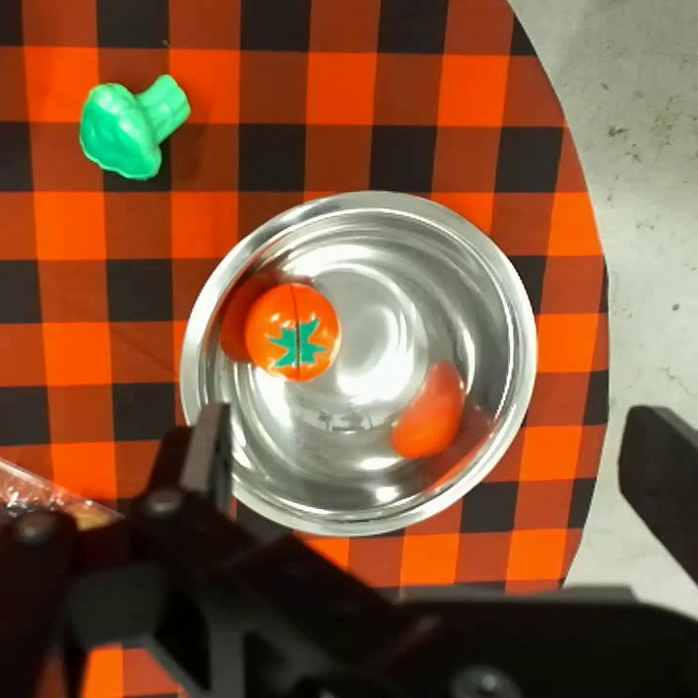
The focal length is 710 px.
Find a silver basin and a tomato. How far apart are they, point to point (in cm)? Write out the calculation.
Silver basin: at (381, 329), depth ≈ 46.0 cm
Tomato: at (294, 332), depth ≈ 42.0 cm
Gap in the image plane ≈ 5.7 cm
Depth gap = 46.0 − 42.0 = 4.0 cm
Straight-line distance = √(gap in the image plane² + depth gap²) = √(5.7² + 4.0²) = 7.0 cm
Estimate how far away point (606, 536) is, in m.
1.43
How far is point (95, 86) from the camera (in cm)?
40.8
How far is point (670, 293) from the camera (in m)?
1.30
